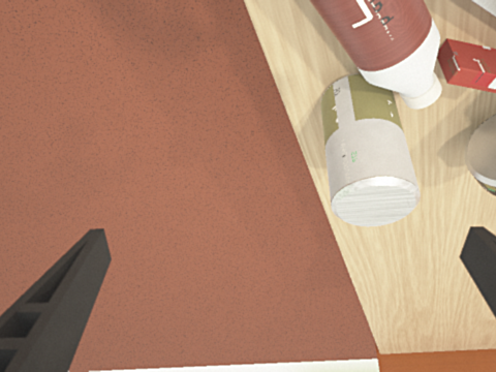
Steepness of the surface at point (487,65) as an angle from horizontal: 90°
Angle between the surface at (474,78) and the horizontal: 1°
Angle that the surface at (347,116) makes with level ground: 90°
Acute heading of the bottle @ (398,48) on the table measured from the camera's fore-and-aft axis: 41°
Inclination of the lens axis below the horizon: 36°
